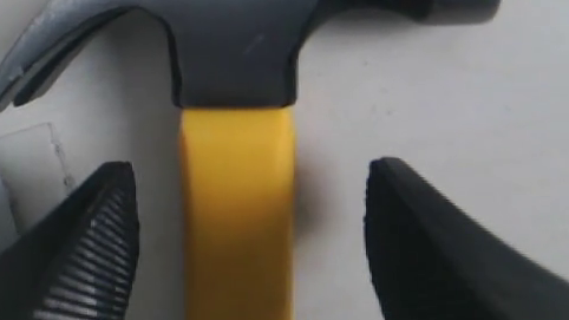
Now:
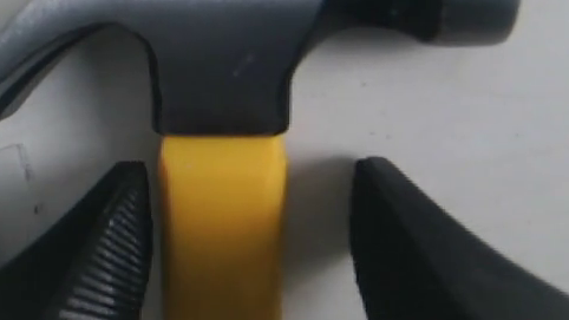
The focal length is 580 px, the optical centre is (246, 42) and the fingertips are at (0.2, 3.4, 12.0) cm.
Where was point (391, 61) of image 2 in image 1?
[389, 41]
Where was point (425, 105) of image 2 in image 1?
[421, 81]
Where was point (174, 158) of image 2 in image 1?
[193, 130]
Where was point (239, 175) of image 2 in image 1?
[252, 140]
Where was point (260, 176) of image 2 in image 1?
[271, 145]
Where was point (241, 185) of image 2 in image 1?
[254, 149]
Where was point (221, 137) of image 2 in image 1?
[235, 107]
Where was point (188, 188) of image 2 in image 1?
[206, 157]
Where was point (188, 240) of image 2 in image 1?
[206, 206]
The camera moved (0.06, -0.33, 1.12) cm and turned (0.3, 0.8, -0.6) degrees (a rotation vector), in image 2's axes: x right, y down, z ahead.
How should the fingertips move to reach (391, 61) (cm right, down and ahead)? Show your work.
In image 1: (389, 41)
Lens distortion: small
Corrected for the turn = (389, 41) rotated by (-0.3, -0.8, 0.6) degrees = (380, 45)
Parallax in y = 45 - 61 = -16 px
Pixels from centre = 45 - 42 = 3 px
Depth = (focal length * move down - pixels from centre * move ahead) / parallax = (580 * (-0.33) - 3 * 1.12) / (-16) = (-191.4 - 3.36) / (-16) = -194.76 / (-16) = 12.2 cm
Right of the camera = (x - centre x) * depth / focal length = (391 - 246) * 12.2 / 580 = 3.0 cm
Down from the camera = (y - centre y) * depth / focal length = (61 - 42) * 12.2 / 580 = 0.4 cm
From the fingertips = (right, down, depth) - fingertips = (3.0, 0.4, 12.2) - (0.2, 3.4, 12.0) = (2.8, -3.0, 0.2) cm
Between the fingers? no
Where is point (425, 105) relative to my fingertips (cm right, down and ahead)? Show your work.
In image 1: (421, 81)
Lens distortion: small
Corrected for the turn = (421, 81) rotated by (-0.3, -0.8, 0.6) degrees = (412, 86)
Parallax in y = 86 - 105 = -19 px
Pixels from centre = 86 - 42 = 44 px
Depth = (focal length * move down - pixels from centre * move ahead) / parallax = (580 * (-0.33) - 44 * 1.12) / (-19) = (-191.4 - 49.28) / (-19) = -240.68 / (-19) = 12.7 cm
Right of the camera = (x - centre x) * depth / focal length = (425 - 246) * 12.7 / 580 = 3.9 cm
Down from the camera = (y - centre y) * depth / focal length = (105 - 42) * 12.7 / 580 = 1.4 cm
From the fingertips = (right, down, depth) - fingertips = (3.9, 1.4, 12.7) - (0.2, 3.4, 12.0) = (3.7, -2.0, 0.7) cm
Between the fingers? maybe
